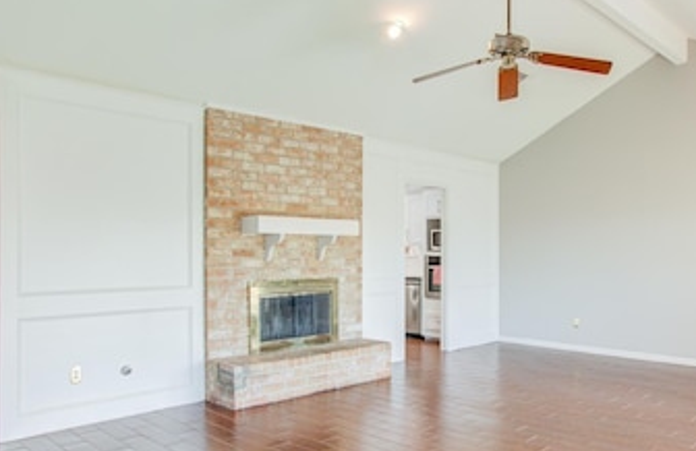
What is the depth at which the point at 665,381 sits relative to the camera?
5680 mm

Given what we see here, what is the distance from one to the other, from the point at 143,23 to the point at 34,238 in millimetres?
1715

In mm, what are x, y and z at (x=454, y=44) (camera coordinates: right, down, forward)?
(973, -1606, 5273)

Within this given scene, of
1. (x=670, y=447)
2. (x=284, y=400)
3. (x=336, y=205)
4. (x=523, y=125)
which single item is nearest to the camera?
(x=670, y=447)

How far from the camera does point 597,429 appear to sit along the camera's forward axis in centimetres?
422

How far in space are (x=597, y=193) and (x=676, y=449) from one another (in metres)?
4.16

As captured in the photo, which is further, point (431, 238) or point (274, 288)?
point (431, 238)

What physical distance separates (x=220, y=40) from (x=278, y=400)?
118 inches

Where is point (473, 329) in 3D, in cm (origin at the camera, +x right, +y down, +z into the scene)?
(175, 145, 795)

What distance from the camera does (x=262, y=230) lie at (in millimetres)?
5307

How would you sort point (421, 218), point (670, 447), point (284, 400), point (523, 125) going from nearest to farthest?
point (670, 447) → point (284, 400) → point (523, 125) → point (421, 218)

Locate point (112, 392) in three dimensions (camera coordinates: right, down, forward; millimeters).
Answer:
(-1840, 1333, 4783)

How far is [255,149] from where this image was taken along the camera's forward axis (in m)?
5.62

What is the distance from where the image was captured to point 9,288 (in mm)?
4310

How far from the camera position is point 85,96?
470cm

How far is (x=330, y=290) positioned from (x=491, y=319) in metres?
3.18

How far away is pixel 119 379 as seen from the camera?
189 inches

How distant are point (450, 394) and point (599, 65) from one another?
10.4 ft

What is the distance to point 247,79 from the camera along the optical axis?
16.8 feet

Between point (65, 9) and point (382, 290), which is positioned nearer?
point (65, 9)

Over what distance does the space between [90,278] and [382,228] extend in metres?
3.17

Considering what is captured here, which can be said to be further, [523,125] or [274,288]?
[523,125]

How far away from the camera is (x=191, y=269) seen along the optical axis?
522cm
